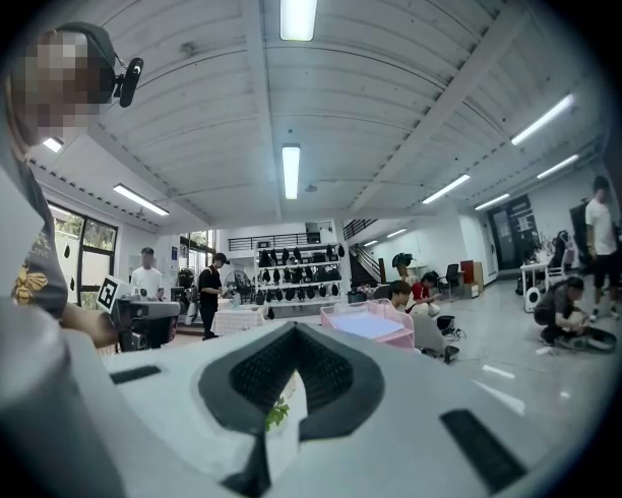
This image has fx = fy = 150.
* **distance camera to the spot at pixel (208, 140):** 54.9 inches
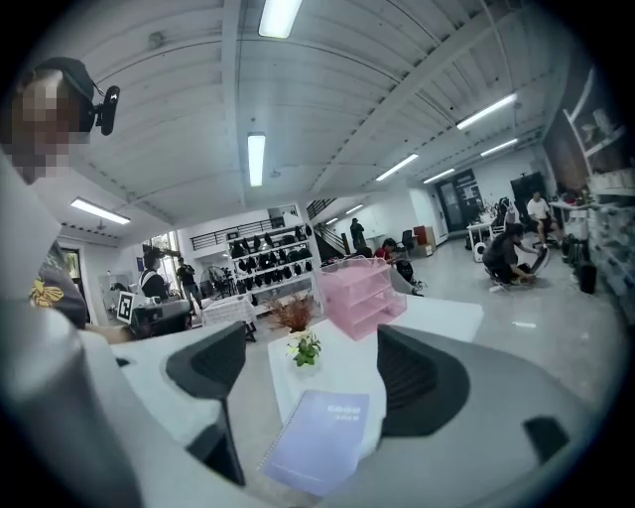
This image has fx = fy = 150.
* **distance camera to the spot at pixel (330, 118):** 65.5 inches
